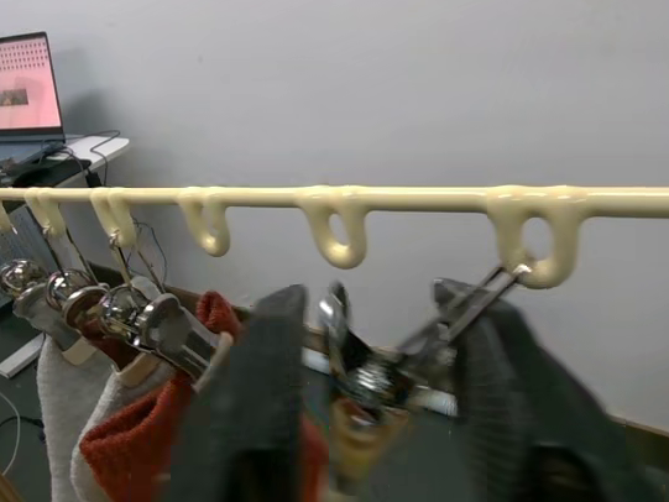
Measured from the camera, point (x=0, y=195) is 16 centimeters away.
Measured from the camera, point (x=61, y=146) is 107 centimeters away.
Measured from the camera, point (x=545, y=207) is 9 centimeters away.
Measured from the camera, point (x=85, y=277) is 16 centimeters away.
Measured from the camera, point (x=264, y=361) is 8 centimeters away.
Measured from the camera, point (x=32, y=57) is 108 centimeters away.
